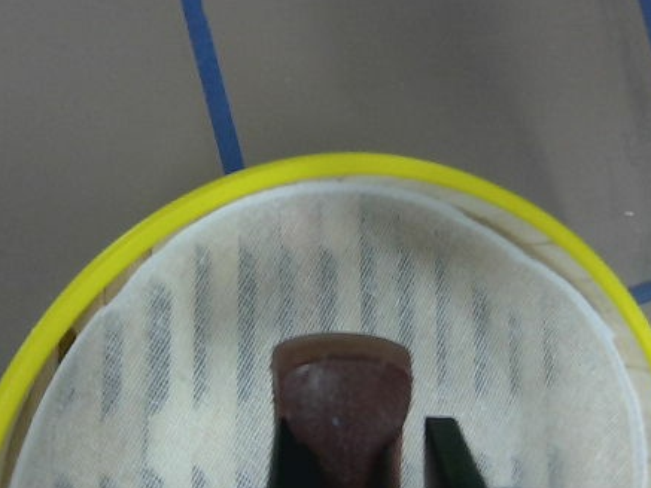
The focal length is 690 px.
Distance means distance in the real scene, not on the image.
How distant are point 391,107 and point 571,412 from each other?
162 mm

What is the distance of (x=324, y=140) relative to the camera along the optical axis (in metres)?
0.33

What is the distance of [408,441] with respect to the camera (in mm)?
240

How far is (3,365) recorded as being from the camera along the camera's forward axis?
29.0 centimetres

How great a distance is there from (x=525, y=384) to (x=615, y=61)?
0.21m

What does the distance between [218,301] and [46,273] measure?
4.34 inches

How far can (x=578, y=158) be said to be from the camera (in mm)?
357

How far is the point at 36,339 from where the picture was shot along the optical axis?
180mm

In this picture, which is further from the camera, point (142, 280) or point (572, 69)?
point (572, 69)

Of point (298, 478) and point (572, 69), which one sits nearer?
point (298, 478)

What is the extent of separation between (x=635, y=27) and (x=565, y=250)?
0.21 metres

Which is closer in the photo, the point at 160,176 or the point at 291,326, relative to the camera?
the point at 291,326

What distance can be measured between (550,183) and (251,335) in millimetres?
197

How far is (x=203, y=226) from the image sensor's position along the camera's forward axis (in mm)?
216

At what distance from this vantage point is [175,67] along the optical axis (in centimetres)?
31.0

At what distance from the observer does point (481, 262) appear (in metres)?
0.24

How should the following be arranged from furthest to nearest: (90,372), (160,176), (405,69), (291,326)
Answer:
1. (405,69)
2. (160,176)
3. (291,326)
4. (90,372)

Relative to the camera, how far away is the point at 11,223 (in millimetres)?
292

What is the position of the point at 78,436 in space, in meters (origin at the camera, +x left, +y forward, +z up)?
(0.075, 0.210, -0.058)

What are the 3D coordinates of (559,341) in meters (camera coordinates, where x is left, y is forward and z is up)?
(-0.084, 0.250, -0.035)

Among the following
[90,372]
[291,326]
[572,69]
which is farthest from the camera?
[572,69]

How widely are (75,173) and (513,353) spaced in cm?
19.6

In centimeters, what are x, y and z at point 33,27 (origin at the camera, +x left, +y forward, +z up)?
(12.8, 29.7, 9.5)
